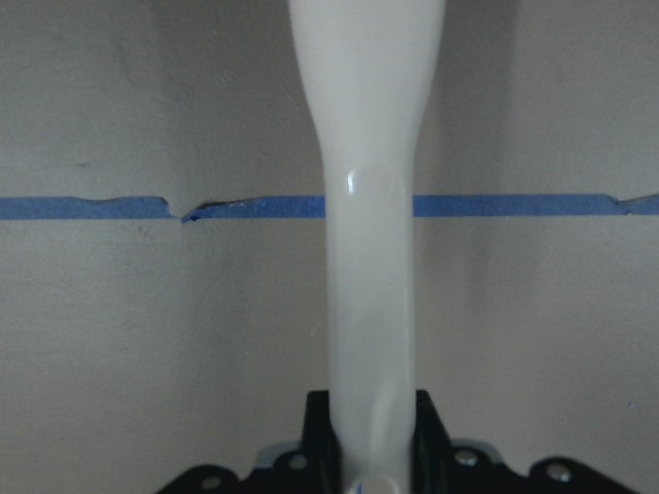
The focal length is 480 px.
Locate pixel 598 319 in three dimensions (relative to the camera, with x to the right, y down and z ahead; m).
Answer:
(0.131, 0.035, 0.233)

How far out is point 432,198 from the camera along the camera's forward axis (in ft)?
0.663

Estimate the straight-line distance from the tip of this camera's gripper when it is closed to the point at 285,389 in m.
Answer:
0.093

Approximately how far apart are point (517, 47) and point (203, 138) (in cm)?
12.4

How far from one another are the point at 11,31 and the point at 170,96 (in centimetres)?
5.8

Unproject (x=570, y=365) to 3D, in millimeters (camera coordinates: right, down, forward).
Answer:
(123, 60, 245)

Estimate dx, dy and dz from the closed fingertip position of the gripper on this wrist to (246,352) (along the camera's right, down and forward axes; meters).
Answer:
(-0.053, -0.007, 0.074)

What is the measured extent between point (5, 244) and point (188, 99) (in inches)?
4.12

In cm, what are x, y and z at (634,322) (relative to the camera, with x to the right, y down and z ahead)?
(14.9, 3.6, 23.4)

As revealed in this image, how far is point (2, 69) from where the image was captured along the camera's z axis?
0.175m

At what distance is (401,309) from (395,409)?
1.10 inches

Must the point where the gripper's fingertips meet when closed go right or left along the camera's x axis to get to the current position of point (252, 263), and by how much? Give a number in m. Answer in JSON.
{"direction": "left", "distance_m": 0.047}

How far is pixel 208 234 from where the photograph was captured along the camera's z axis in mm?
206

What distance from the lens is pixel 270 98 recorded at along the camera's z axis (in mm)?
182

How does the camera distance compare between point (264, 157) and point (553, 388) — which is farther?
point (553, 388)

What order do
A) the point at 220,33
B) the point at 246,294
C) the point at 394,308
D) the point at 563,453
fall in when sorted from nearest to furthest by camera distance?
the point at 394,308
the point at 220,33
the point at 246,294
the point at 563,453

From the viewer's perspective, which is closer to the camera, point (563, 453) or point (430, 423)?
point (430, 423)

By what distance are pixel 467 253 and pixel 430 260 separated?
17mm

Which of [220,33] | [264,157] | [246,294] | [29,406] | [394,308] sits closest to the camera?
[394,308]

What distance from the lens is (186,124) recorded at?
18.6cm

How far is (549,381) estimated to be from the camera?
0.249 metres

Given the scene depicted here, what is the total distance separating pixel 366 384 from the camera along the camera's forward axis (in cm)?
13.1

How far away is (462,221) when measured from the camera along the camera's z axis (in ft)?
0.680

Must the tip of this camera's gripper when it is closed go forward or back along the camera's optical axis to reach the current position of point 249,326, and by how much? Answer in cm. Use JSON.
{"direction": "forward", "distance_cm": 6.7}

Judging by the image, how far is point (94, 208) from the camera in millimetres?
199

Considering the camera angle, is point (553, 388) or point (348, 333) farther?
point (553, 388)

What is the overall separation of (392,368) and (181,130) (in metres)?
0.123
